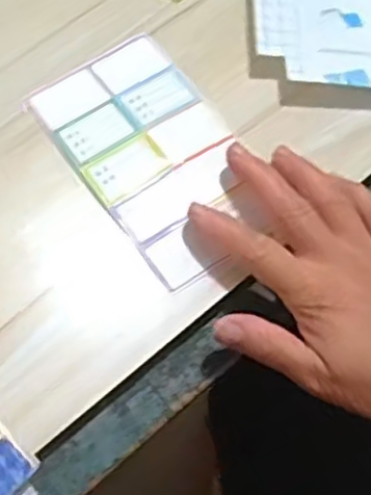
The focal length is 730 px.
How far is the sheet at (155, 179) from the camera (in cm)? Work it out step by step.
Edges: (66, 75), (220, 270)
Physical size ≈ 14.1 cm
Apparent size = √((220 − 66)² + (270 − 75)²) = 248 px
Distance from the camera = focal length × physical size ÷ apparent size = 730 × 14.1 ÷ 248 = 41.5 cm
